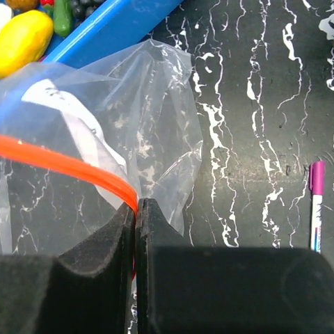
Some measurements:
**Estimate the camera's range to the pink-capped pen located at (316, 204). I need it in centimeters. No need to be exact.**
approx. 37cm

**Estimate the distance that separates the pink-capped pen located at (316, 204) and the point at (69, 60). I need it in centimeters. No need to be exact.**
approx. 33cm

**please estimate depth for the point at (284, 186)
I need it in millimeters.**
approx. 380mm

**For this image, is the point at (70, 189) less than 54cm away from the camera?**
yes

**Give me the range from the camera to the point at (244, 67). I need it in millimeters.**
approx. 409mm

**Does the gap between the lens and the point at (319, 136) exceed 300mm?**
yes

